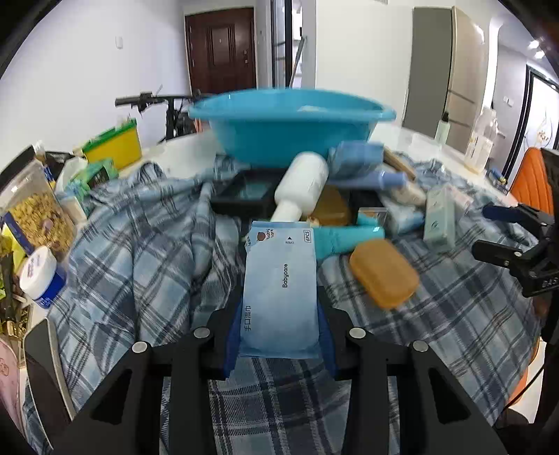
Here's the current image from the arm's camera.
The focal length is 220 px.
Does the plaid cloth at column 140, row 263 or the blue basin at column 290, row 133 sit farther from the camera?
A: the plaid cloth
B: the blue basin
B
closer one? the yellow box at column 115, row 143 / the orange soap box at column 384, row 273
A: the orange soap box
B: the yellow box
A
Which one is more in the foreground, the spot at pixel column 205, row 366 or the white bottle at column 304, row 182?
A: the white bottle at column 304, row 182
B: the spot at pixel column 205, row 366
B
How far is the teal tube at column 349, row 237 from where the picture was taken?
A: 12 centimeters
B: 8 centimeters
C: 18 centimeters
C
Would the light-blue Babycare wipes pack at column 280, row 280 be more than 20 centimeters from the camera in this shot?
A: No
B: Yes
A
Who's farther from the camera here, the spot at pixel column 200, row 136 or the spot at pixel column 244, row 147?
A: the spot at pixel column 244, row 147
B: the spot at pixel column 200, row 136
B
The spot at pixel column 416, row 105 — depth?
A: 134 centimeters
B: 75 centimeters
A
